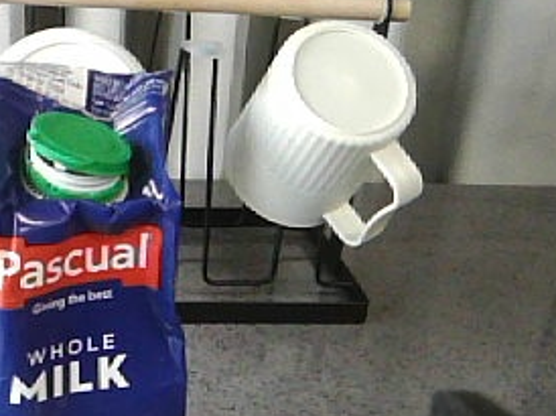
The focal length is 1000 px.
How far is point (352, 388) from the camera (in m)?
0.520
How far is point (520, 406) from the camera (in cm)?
51.9
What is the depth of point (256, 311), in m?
0.568
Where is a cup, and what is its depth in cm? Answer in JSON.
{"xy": [327, 112], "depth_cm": 49.8}
